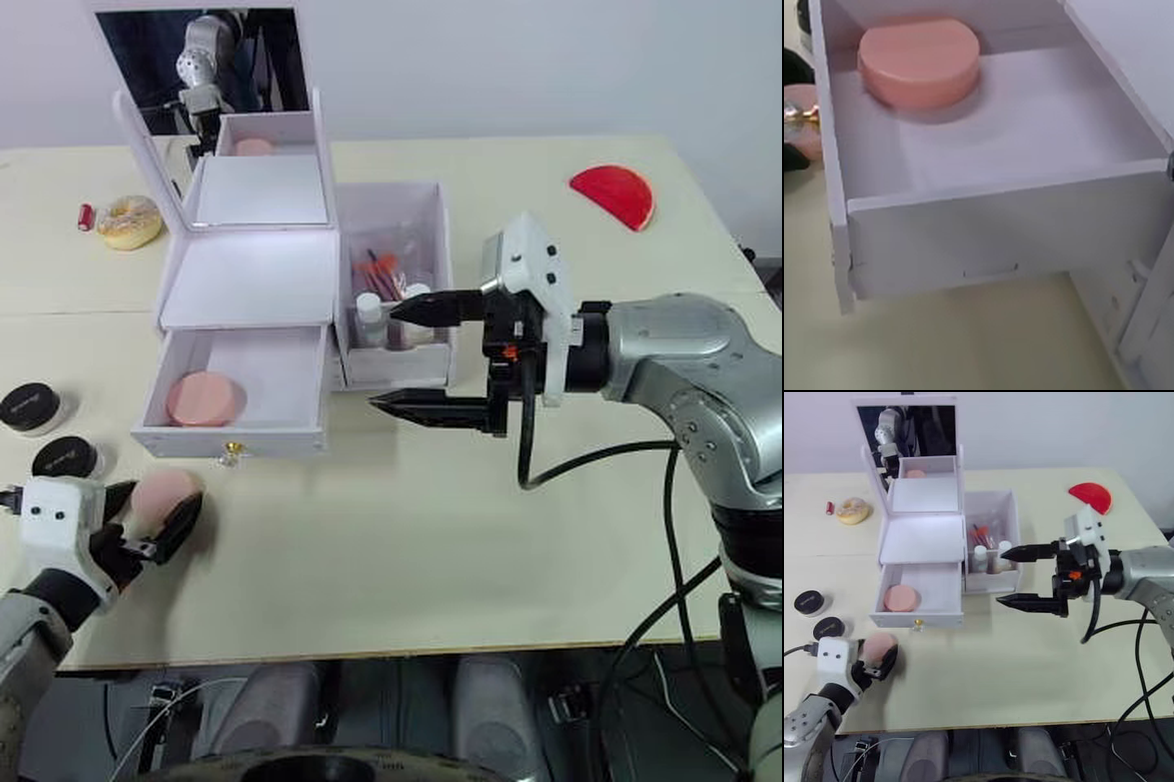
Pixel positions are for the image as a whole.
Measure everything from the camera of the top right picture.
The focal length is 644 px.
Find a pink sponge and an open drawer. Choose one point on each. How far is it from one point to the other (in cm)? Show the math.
Pink sponge: pixel (921, 62), depth ≈ 27.1 cm
Open drawer: pixel (990, 157), depth ≈ 24.8 cm
Difference across the image ≈ 4.6 cm
Depth difference = 27.1 − 24.8 = 2.3 cm
Total distance = √(difference across the image² + depth difference²) = √(4.6² + 2.3²) = 5.1 cm
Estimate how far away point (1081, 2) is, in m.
0.261
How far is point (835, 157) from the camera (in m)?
0.187
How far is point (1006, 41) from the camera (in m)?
0.318
